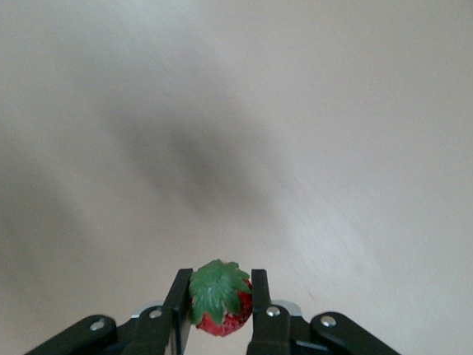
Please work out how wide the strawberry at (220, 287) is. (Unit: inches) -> 1.0 in
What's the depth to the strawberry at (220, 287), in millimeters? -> 130 mm
